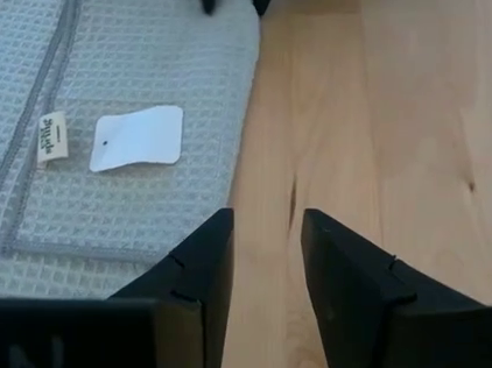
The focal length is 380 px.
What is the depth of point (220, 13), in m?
0.24
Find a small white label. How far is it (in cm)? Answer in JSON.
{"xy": [139, 136], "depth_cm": 21.5}
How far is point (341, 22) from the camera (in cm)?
23.3
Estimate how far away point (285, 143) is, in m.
0.21
